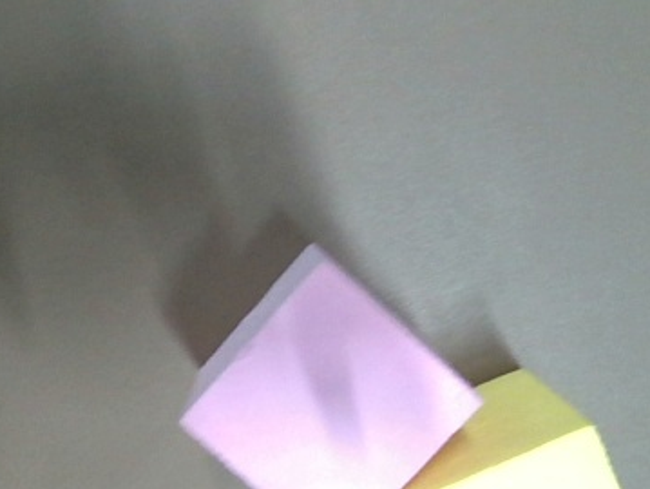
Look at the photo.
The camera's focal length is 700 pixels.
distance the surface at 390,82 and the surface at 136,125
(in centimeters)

8.8

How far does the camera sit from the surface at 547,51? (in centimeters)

24.6

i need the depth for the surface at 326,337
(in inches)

7.6

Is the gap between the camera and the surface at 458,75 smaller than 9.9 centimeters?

no

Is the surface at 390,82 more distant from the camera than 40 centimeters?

no

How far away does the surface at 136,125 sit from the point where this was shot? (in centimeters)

23.9

